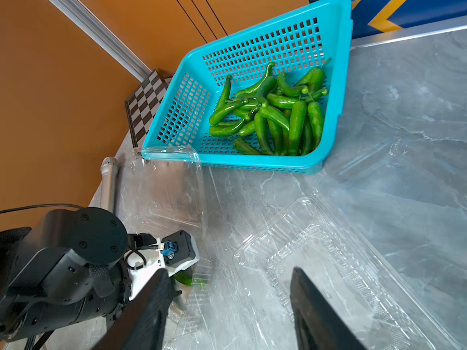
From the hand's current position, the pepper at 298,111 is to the right.
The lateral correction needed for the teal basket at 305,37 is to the right.
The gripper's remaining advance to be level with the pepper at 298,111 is 0.266 m.
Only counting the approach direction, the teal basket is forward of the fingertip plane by 0.358 m.
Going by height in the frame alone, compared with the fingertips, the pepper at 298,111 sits higher.
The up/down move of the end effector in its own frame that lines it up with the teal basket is 0.090 m up.
